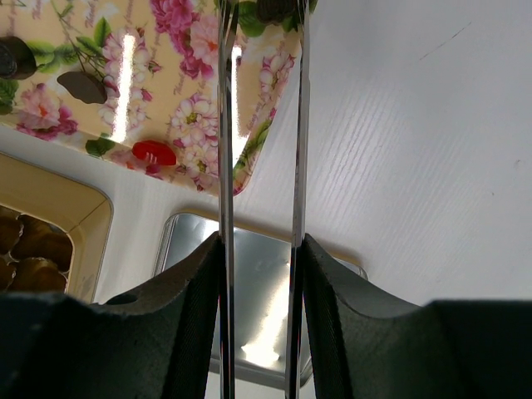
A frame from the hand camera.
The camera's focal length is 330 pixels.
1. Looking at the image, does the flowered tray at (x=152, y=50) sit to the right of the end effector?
no
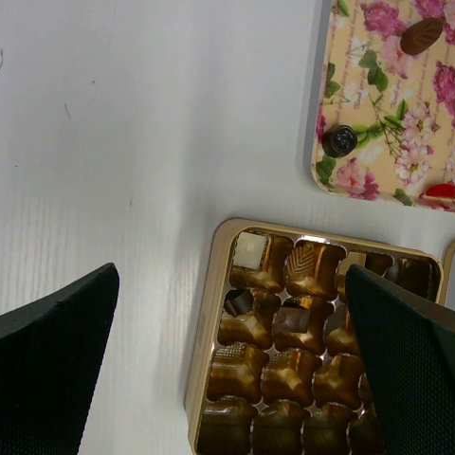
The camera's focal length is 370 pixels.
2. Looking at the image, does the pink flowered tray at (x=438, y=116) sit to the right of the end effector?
yes
